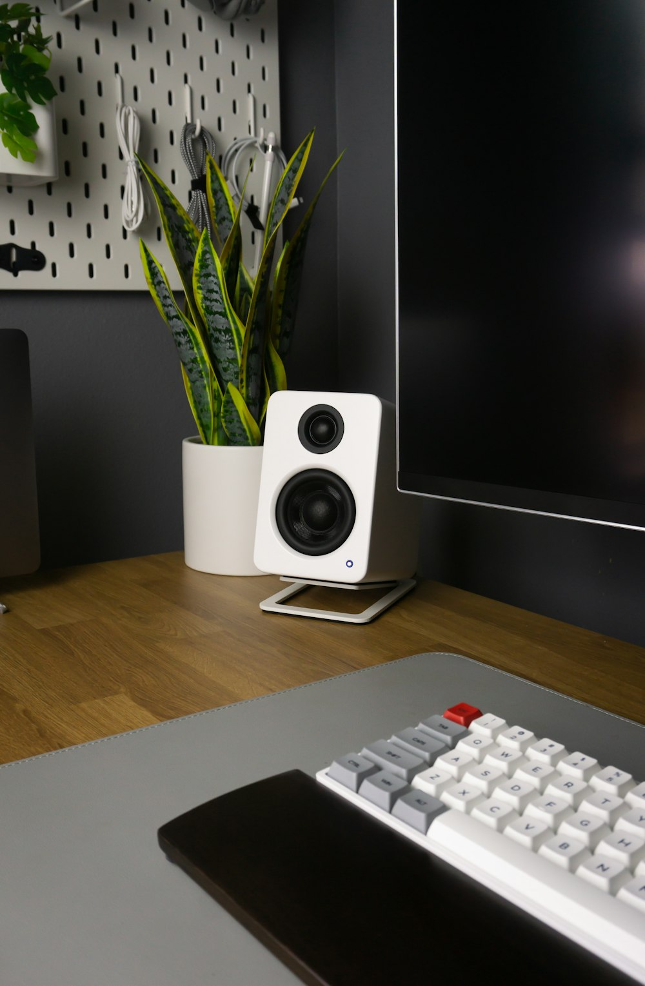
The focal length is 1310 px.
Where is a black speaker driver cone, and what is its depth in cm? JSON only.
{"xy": [315, 512], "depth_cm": 113.0}
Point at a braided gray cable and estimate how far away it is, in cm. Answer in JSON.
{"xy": [197, 171], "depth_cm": 133.6}
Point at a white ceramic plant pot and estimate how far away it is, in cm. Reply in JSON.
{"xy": [220, 506], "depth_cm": 120.2}
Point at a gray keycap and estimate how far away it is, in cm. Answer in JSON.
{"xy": [393, 758], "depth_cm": 77.1}
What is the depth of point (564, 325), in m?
0.88
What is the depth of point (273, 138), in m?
1.38
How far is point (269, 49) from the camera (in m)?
1.38
